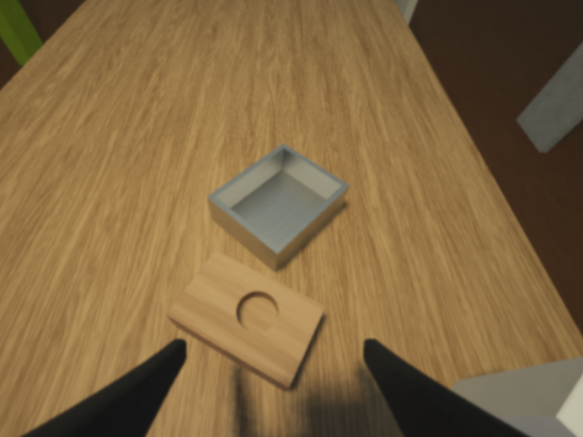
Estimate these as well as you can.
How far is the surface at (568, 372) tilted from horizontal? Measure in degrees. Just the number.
90

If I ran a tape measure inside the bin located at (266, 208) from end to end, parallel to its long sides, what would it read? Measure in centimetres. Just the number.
9.8

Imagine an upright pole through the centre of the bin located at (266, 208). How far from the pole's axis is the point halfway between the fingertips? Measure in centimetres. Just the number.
15.9

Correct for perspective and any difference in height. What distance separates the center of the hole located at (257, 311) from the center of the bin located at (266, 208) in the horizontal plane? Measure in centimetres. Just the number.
12.0

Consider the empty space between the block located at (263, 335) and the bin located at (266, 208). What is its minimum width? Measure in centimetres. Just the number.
2.1

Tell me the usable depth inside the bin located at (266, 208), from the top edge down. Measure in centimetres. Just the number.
3.1

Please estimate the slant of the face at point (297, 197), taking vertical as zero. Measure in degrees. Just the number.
90

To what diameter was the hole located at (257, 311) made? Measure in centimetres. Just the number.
3.2

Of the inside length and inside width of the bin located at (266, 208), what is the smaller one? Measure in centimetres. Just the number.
7.8

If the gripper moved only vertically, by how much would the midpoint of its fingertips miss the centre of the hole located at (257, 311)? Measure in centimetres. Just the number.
4.1

